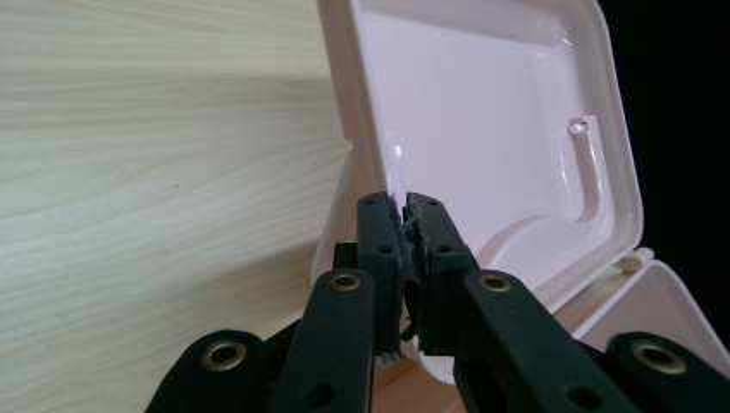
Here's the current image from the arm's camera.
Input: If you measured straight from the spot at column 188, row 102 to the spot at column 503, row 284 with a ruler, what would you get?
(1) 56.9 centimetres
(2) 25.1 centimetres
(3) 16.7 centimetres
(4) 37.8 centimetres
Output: (2) 25.1 centimetres
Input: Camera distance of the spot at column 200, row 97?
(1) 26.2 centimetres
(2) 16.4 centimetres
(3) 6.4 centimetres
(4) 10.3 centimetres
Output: (1) 26.2 centimetres
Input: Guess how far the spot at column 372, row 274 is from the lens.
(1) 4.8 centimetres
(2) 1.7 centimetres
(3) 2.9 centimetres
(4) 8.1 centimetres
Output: (4) 8.1 centimetres
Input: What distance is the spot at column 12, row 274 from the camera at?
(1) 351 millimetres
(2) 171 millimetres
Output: (2) 171 millimetres
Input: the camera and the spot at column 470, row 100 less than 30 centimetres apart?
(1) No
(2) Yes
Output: (2) Yes
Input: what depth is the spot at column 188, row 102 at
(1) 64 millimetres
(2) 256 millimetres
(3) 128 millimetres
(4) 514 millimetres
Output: (2) 256 millimetres
